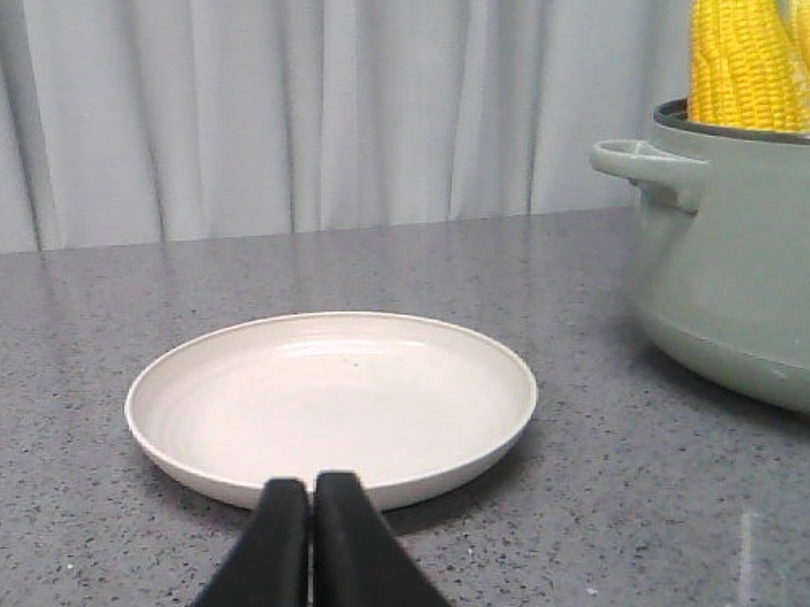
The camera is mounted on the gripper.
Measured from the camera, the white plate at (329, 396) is 426 mm away.
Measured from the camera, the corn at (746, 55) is 406 mm away.
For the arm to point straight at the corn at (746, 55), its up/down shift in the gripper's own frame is 50 mm up.
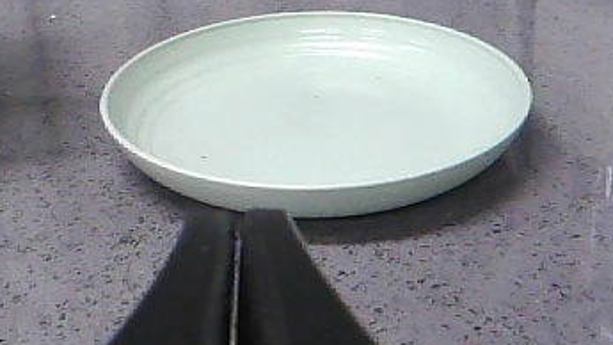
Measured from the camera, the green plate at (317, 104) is 444 mm away.
